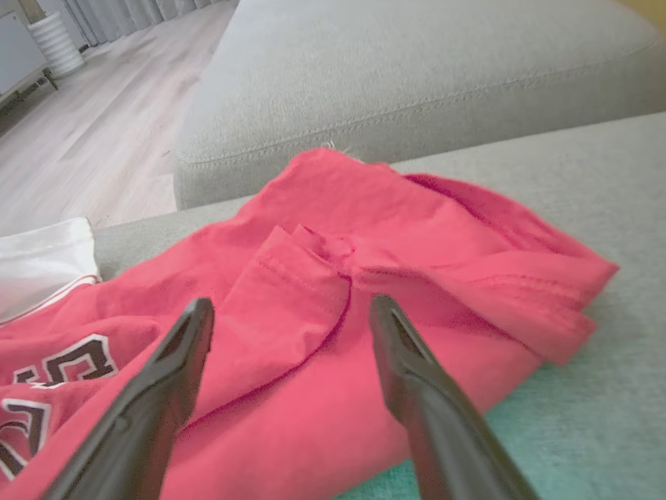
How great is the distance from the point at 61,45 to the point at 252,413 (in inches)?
131.84

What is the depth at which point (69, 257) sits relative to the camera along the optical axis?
0.227 m

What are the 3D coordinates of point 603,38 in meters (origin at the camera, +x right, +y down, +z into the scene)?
(0.260, -0.204, 0.409)

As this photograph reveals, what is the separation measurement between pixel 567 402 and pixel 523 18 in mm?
441

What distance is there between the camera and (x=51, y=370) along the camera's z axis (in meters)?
0.156

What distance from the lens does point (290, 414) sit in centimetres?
12.3

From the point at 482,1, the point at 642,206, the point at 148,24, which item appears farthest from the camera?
the point at 148,24

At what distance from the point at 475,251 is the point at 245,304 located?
96 mm

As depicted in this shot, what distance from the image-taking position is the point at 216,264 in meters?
0.193

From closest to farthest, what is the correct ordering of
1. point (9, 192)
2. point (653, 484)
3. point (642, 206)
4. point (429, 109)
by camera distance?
point (653, 484)
point (642, 206)
point (429, 109)
point (9, 192)

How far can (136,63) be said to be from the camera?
7.566 feet

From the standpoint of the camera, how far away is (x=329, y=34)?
514 millimetres

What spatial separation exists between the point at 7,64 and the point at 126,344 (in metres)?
2.804

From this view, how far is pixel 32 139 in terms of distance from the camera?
1775mm

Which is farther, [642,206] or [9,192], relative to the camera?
[9,192]

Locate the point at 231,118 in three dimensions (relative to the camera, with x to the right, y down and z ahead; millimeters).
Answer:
(-118, -152, 447)

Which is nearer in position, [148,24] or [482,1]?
[482,1]

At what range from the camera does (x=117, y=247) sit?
0.882ft

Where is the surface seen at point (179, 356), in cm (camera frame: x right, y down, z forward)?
(-3.4, 2.3, 8.0)

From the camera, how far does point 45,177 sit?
138.4 cm

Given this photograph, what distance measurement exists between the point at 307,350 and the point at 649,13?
575 mm

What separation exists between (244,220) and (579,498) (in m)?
0.177

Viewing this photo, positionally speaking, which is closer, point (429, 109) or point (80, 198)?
point (429, 109)
